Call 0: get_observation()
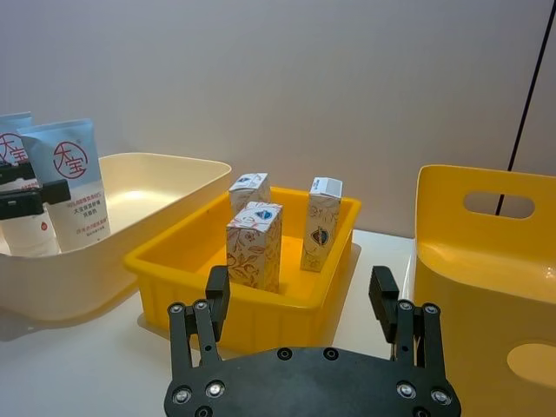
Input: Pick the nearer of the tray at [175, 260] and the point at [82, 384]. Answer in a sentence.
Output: In the depth comparison of the tray at [175, 260] and the point at [82, 384], the closer one is the point at [82, 384].
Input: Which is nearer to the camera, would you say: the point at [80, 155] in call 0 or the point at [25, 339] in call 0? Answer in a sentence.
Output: Comparing the point at [80, 155] in call 0 with the point at [25, 339] in call 0, the nearer to the camera is the point at [25, 339] in call 0.
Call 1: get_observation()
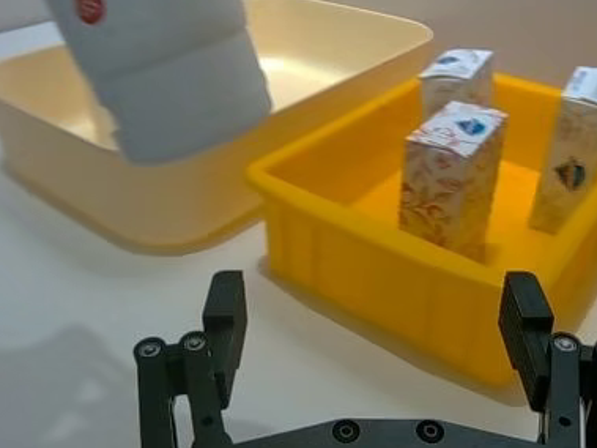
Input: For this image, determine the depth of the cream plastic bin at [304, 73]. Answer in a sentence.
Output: The cream plastic bin at [304, 73] sits 674 millimeters from the camera.
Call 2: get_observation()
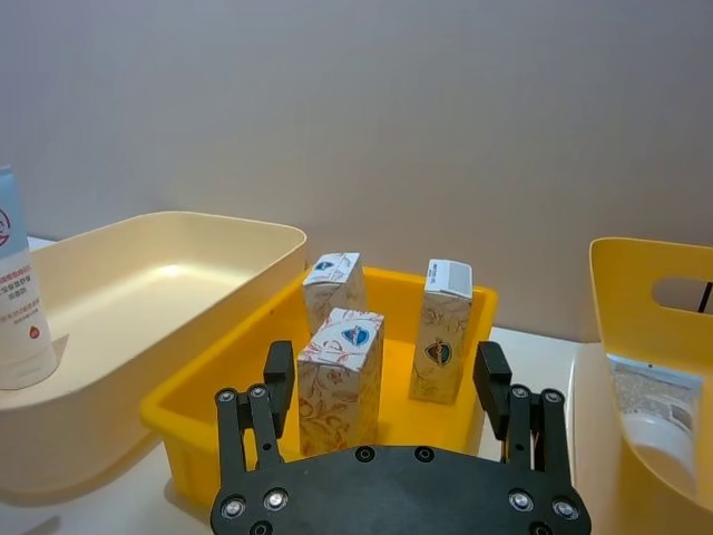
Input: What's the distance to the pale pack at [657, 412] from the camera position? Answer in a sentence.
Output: The range from the camera to the pale pack at [657, 412] is 279 millimeters.
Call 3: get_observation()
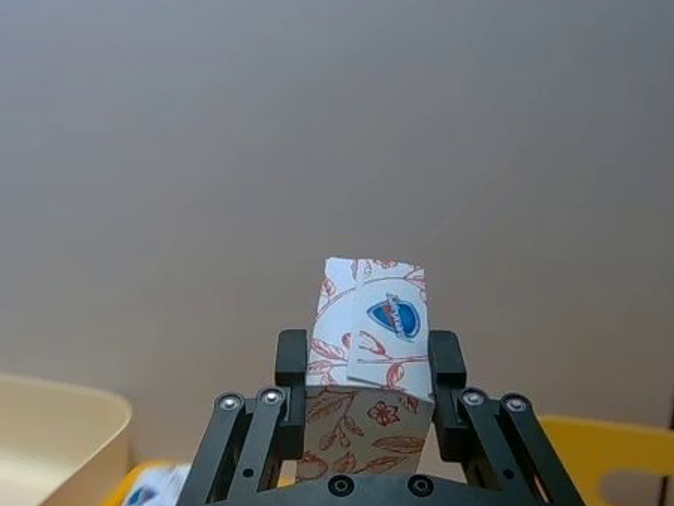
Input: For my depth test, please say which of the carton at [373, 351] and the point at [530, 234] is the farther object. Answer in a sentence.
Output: Of the carton at [373, 351] and the point at [530, 234], the one sitting further away is the point at [530, 234].
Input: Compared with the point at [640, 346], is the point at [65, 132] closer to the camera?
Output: no
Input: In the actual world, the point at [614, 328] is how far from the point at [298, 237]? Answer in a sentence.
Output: A straight line from the point at [614, 328] to the point at [298, 237] would be 221 millimeters long.
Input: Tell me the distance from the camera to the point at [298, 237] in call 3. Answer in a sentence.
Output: From where the picture was taken, the point at [298, 237] in call 3 is about 422 millimeters away.
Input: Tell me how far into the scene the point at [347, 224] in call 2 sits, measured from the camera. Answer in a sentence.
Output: The depth of the point at [347, 224] in call 2 is 497 millimeters.
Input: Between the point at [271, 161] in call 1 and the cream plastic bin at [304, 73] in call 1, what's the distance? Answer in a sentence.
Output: Going straight from the point at [271, 161] in call 1 to the cream plastic bin at [304, 73] in call 1 covers 333 millimeters.
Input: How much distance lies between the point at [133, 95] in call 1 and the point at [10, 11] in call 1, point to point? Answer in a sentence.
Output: The real-world distance between the point at [133, 95] in call 1 and the point at [10, 11] in call 1 is approximately 806 millimeters.
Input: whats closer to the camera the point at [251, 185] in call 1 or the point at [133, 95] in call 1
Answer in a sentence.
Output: Measured from the camera, the closer of the point at [251, 185] in call 1 and the point at [133, 95] in call 1 is the point at [133, 95] in call 1.
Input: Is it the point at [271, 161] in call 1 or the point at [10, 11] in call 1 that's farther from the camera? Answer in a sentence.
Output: Of the point at [271, 161] in call 1 and the point at [10, 11] in call 1, the one with the larger depth is the point at [10, 11] in call 1.
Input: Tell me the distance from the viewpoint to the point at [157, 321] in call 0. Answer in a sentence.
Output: The distance from the camera to the point at [157, 321] in call 0 is 317 millimeters.
